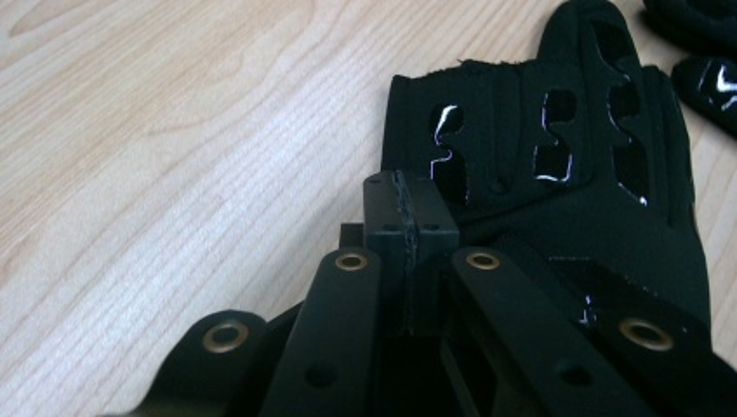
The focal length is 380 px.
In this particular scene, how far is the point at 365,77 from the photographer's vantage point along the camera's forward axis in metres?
0.133

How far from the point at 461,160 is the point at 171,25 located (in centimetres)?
11.3

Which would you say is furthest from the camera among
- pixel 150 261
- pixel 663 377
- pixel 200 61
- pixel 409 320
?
pixel 200 61

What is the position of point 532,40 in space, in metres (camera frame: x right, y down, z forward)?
(0.063, -0.064, 0.144)

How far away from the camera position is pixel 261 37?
13.5 centimetres

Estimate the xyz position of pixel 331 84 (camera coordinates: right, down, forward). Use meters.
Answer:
(-0.013, -0.043, 0.131)

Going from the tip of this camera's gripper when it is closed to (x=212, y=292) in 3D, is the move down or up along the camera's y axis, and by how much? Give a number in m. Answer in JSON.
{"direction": "down", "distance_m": 0.022}

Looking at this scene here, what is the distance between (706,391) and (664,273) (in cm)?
6.8

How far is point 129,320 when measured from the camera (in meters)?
0.104

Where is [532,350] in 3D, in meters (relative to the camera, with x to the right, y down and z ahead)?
(0.023, 0.020, 0.053)

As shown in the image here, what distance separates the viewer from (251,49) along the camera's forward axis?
0.133m

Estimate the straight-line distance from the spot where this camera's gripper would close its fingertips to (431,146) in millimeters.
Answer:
23

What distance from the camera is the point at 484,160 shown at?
116 mm

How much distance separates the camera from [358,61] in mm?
135

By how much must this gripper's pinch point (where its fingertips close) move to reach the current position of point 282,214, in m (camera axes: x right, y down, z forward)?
(-0.036, 0.000, 0.005)

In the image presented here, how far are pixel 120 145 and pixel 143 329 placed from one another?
0.190ft

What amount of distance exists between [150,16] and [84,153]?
5.5 centimetres

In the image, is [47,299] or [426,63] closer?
[47,299]

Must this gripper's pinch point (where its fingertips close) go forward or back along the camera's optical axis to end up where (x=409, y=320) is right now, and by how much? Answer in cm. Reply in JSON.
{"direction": "back", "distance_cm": 2.5}

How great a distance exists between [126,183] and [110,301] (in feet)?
0.116

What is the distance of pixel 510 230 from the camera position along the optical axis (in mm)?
108

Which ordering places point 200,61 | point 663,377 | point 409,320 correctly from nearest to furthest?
1. point 663,377
2. point 409,320
3. point 200,61

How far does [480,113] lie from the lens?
12.1cm

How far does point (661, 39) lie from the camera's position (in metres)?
0.148

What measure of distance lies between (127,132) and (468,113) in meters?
0.109

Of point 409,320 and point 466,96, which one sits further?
point 466,96

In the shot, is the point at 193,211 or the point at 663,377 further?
the point at 193,211
